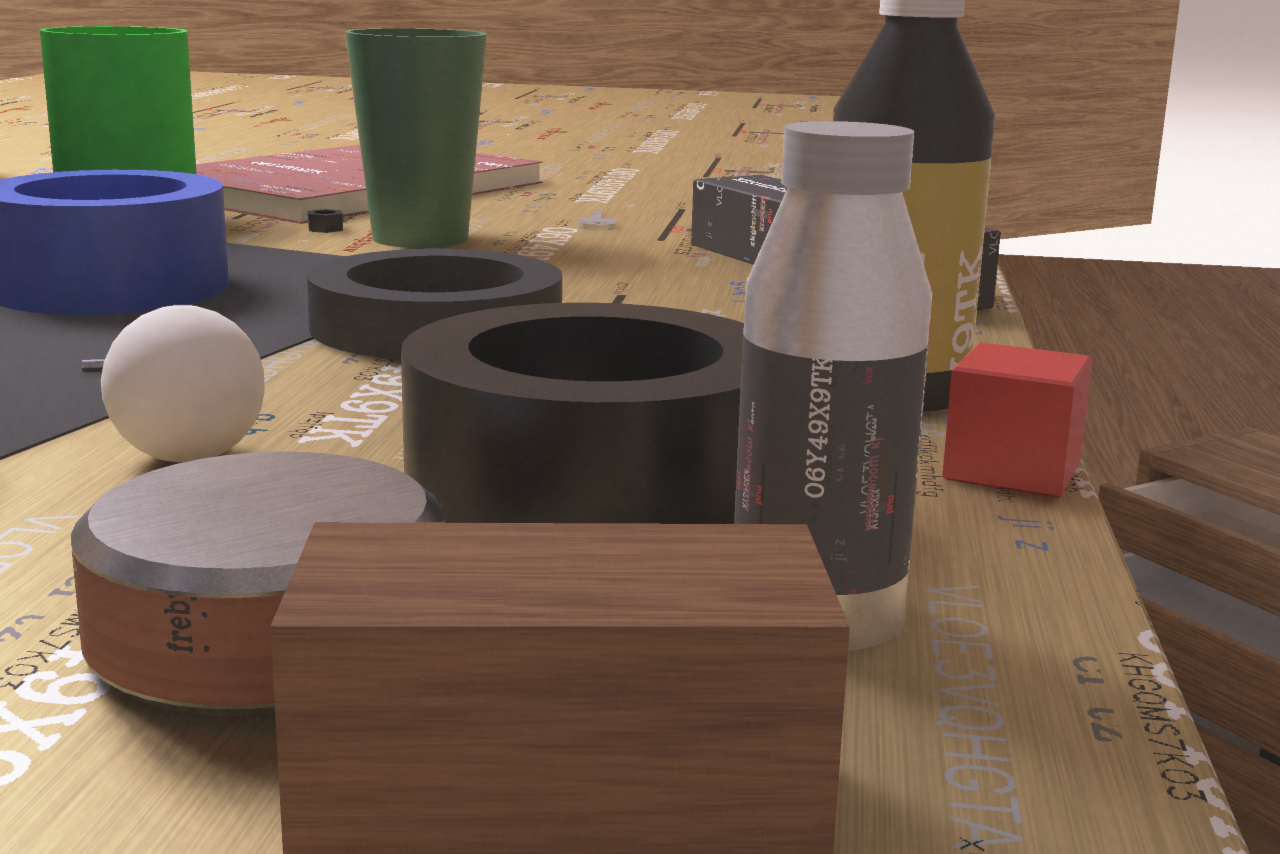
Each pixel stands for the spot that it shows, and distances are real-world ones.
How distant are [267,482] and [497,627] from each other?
0.130m

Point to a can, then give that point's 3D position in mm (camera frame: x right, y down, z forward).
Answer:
(214, 568), at (-90, 30, 319)

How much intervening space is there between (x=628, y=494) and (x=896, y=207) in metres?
0.109

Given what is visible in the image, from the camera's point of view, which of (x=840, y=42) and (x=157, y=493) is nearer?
(x=157, y=493)

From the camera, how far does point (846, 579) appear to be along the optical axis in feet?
1.186

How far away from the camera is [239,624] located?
31.8 centimetres

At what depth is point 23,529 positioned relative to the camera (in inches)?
16.89

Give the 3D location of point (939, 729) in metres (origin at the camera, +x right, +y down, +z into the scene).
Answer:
(0.066, 0.066, 0.332)

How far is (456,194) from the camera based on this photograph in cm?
83.2

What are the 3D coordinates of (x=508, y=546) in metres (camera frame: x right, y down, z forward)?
(-0.026, 0.023, 0.293)

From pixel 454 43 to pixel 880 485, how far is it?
514 millimetres

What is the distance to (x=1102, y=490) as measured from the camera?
163.1 cm

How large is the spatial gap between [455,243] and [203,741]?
55.1cm

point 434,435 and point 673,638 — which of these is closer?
point 673,638

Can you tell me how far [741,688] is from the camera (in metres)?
0.265

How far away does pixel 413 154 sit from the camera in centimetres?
81.2

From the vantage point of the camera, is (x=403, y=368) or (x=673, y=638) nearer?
(x=673, y=638)

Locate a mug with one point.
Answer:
[119,98]

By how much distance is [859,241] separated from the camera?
342 millimetres
